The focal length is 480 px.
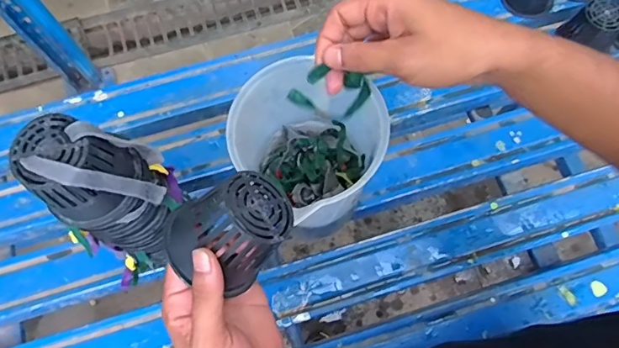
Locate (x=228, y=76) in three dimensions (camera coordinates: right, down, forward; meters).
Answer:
(-0.116, -0.139, 0.693)

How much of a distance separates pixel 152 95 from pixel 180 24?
3.684ft

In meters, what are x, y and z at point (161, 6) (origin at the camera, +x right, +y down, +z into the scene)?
(-0.523, -0.591, 1.702)

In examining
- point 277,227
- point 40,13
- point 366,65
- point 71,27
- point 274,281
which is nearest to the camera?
point 277,227

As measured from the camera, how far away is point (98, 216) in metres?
0.379

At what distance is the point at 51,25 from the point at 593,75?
1.316m

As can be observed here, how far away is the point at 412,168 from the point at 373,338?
0.741ft

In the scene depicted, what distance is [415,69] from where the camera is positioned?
0.347m

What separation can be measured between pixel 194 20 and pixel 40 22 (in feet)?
1.844

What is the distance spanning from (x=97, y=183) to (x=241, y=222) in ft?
0.387

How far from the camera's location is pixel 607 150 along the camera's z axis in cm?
37.5

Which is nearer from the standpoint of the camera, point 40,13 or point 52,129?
point 52,129

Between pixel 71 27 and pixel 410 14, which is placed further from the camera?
pixel 71 27

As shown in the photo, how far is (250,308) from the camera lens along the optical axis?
36.9 cm

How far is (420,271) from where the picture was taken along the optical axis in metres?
0.608

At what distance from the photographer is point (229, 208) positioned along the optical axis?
1.018 ft

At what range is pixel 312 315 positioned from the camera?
598mm

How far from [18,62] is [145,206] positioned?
1.536 m

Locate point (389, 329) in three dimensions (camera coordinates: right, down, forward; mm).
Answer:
(98, 191, 591)

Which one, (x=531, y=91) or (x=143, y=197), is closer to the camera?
(x=531, y=91)

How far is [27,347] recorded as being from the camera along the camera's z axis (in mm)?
586

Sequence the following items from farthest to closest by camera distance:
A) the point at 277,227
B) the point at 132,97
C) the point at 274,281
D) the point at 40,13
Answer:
1. the point at 40,13
2. the point at 132,97
3. the point at 274,281
4. the point at 277,227

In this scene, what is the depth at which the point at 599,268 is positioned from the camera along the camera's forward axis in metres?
0.611
